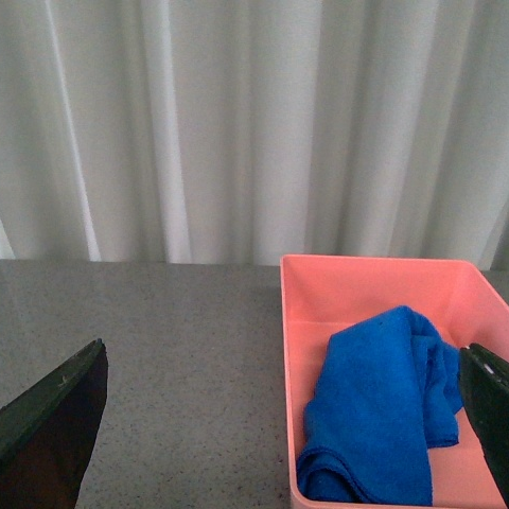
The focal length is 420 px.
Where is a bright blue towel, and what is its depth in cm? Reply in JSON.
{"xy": [379, 408], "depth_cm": 39.0}
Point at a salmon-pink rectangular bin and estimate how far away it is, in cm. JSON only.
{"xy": [379, 281], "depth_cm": 56.1}
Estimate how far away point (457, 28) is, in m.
0.56
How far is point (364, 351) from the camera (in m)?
0.44
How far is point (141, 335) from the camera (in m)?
0.58
